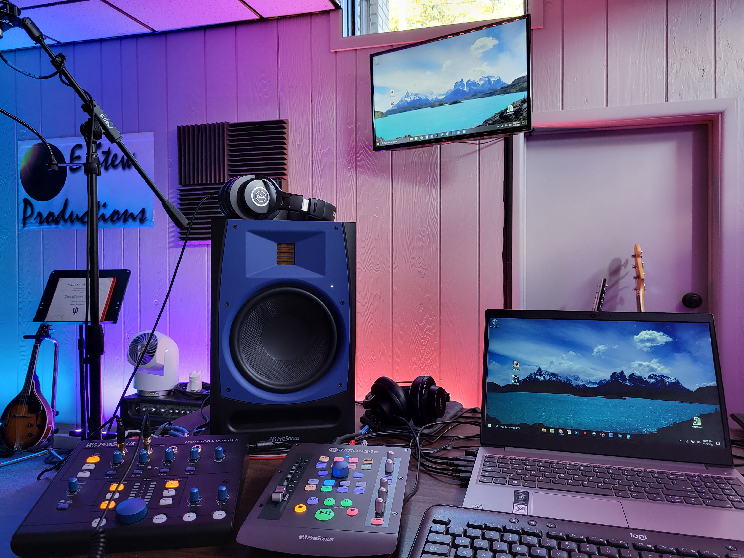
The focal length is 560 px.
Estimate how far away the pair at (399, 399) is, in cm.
113.5
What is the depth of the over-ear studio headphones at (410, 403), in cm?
113.5
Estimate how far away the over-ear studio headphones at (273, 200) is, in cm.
107.0
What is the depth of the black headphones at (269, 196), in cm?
107.0
